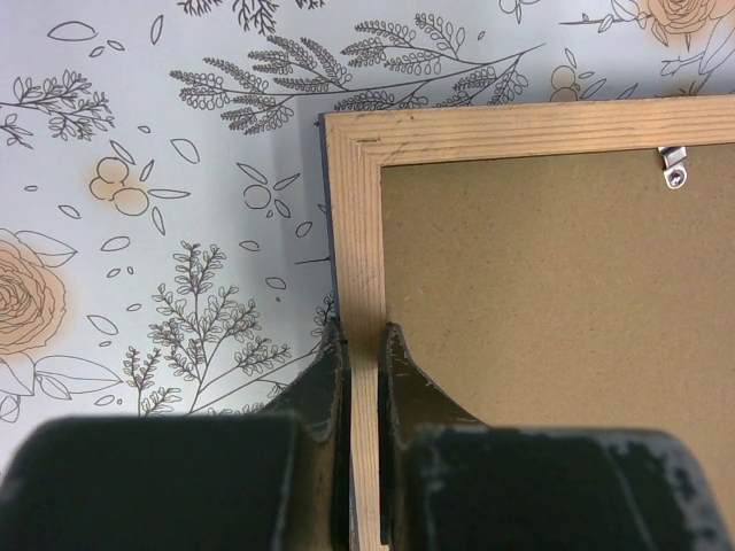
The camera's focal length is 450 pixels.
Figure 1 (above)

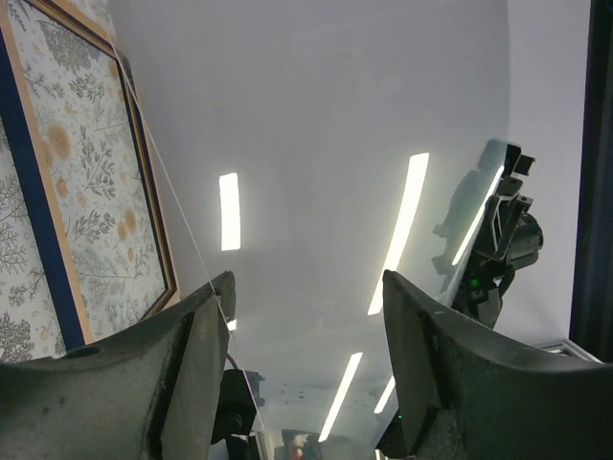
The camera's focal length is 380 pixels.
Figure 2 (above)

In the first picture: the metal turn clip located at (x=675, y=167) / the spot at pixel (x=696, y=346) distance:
8.2 cm
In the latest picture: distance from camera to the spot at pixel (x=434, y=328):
8.9 cm
